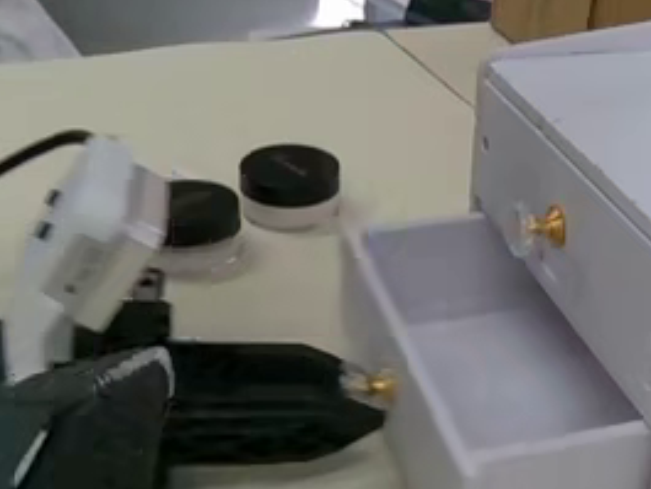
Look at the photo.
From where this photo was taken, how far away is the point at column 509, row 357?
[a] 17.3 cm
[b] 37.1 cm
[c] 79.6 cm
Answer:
b
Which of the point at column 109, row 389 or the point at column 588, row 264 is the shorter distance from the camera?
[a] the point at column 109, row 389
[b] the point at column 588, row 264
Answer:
a
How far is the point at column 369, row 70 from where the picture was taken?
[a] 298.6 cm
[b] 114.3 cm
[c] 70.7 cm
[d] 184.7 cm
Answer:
c
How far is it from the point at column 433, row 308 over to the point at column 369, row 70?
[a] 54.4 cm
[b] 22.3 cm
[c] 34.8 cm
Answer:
c
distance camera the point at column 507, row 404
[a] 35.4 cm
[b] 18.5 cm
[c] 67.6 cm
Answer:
a
